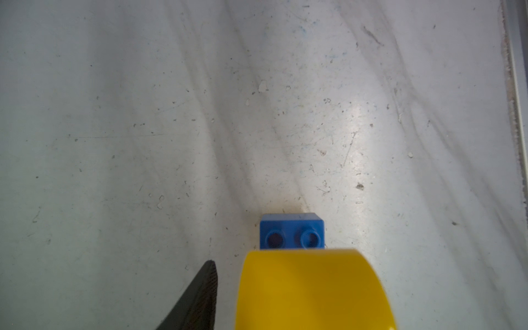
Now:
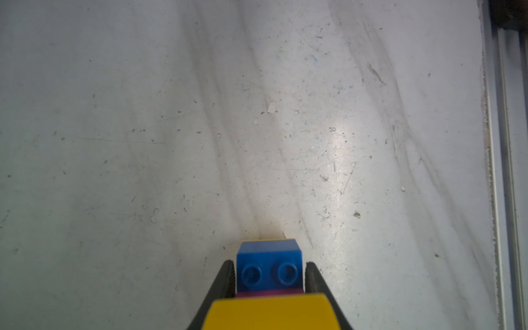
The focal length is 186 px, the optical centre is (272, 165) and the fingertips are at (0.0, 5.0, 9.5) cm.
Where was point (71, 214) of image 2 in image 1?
[89, 206]
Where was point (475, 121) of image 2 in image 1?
[494, 72]
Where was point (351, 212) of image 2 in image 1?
[353, 184]
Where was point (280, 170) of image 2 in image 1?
[276, 148]
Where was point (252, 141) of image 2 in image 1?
[245, 123]
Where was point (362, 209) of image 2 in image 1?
[366, 180]
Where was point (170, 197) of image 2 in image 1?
[173, 184]
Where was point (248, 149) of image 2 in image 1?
[242, 131]
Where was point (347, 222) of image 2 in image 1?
[350, 195]
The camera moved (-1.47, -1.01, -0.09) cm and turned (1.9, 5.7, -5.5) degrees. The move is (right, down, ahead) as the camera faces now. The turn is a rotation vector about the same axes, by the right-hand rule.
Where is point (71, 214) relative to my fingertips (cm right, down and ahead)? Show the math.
Same point in image 1: (89, 206)
Lens distortion: small
Corrected for the turn = (89, 206) rotated by (-1.9, -5.7, 5.5) degrees = (43, 197)
Parallax in x = 43 - 71 = -28 px
Pixels from centre = 43 - 272 = -229 px
Depth = (focal length * move right - pixels from centre * move ahead) / parallax = (186 * (-1.47) - (-229) * (-0.09)) / (-28) = (-273.42 - 20.61) / (-28) = -294.03 / (-28) = 10.5 cm
Right of the camera ≈ -11.5 cm
Down from the camera ≈ 2.6 cm
Offset = (right, down, depth) - fingertips = (-11.5, 2.6, 10.5) - (0.0, 5.0, 9.5) = (-11.5, -2.4, 1.0) cm
Between the fingers? no
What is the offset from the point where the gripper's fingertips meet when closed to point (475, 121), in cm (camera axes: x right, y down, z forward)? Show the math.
Same point in image 1: (494, 72)
Lens distortion: small
Corrected for the turn = (494, 72) rotated by (-1.9, -5.7, 5.5) degrees = (458, 107)
Parallax in x = 458 - 475 = -17 px
Pixels from centre = 458 - 272 = 186 px
Depth = (focal length * move right - pixels from centre * move ahead) / parallax = (186 * (-1.47) - 186 * (-0.09)) / (-17) = (-273.42 - (-16.74)) / (-17) = -256.68 / (-17) = 15.1 cm
Right of the camera ≈ 16.5 cm
Down from the camera ≈ -3.4 cm
Offset = (right, down, depth) - fingertips = (16.5, -3.4, 15.1) - (0.0, 5.0, 9.5) = (16.5, -8.4, 5.6) cm
Between the fingers? no
